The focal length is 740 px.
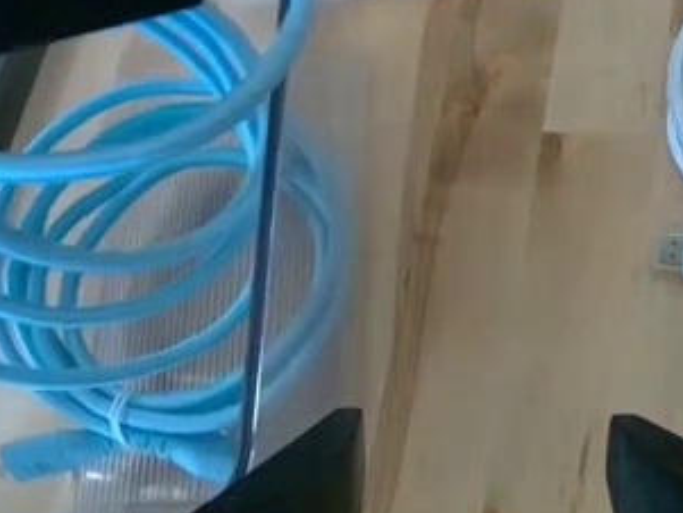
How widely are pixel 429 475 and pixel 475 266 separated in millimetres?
80

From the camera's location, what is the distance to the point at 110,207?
0.320 m

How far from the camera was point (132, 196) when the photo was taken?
0.331 metres

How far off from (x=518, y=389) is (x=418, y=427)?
3.9 cm

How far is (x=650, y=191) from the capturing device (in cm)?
26.3

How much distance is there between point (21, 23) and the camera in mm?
162

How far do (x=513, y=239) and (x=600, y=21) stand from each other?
3.96 inches

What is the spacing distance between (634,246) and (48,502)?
25.6 cm

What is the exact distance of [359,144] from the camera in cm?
32.0

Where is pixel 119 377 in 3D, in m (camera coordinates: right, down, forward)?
(-0.072, 0.040, 0.248)

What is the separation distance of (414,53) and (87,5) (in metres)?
0.186

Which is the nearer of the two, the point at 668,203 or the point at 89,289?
the point at 668,203

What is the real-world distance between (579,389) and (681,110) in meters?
0.109

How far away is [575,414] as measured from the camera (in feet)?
0.795

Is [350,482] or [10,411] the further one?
[10,411]

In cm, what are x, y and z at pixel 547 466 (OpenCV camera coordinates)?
(7.0, 7.1, 23.9)

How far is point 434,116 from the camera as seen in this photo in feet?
1.020

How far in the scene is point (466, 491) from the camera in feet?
0.809

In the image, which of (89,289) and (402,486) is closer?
(402,486)

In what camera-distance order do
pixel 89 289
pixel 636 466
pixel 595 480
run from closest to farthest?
1. pixel 636 466
2. pixel 595 480
3. pixel 89 289

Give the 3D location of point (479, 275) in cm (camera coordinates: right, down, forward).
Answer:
(5.3, 0.7, 27.6)

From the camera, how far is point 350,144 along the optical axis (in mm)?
321

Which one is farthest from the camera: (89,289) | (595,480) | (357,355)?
(89,289)
